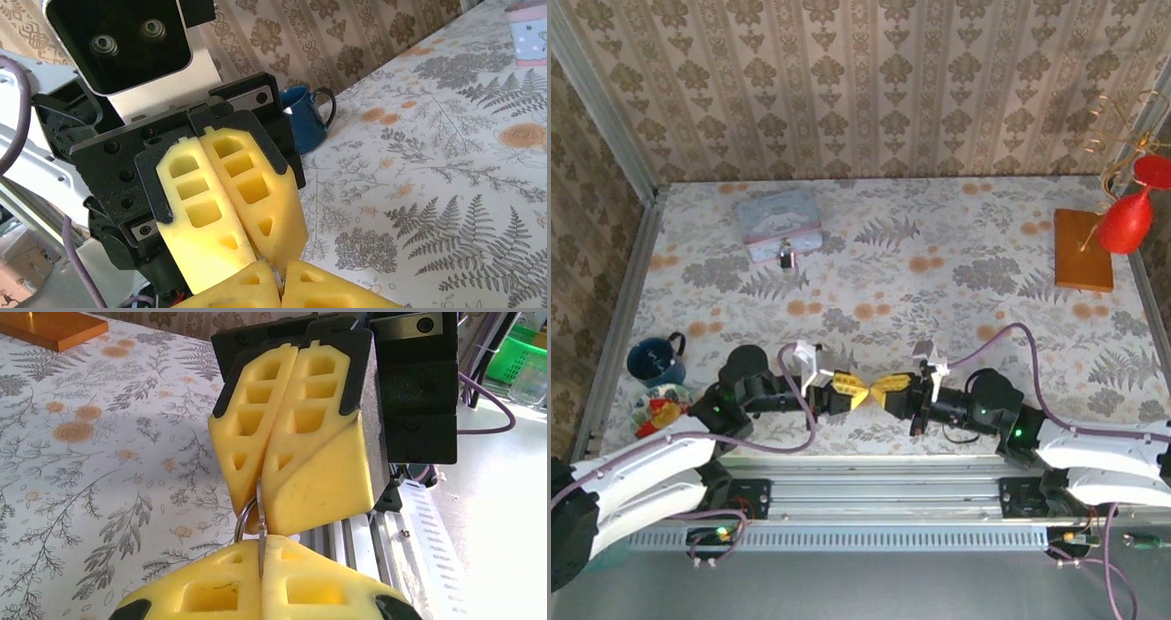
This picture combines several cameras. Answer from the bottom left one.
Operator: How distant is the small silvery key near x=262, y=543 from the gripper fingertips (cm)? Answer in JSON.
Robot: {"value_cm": 1.1}
